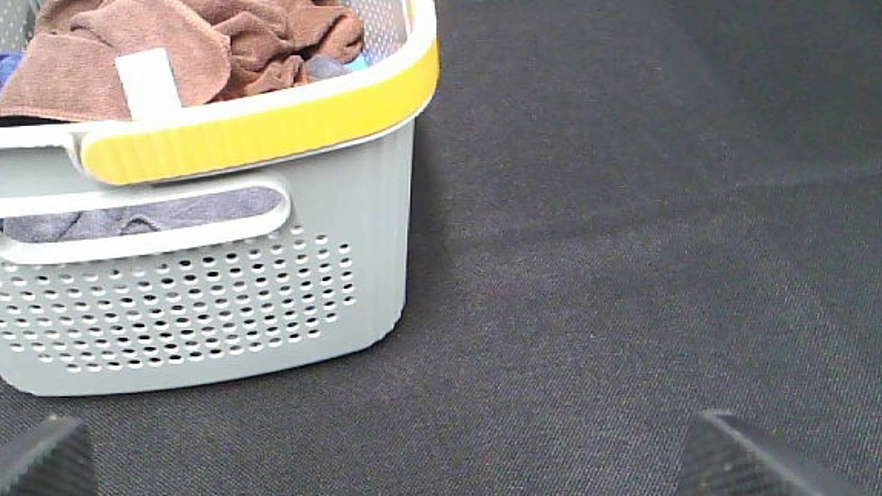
Suppose the image is mirrored so that its top and bottom trade places. Is the white tag near 149,88 then on the right or left side?
Answer:
left
Which side of centre would the white tag near 149,88 appear on in a copy of this photo wrongly mirrored left-to-right once, right or left?
Answer:
right
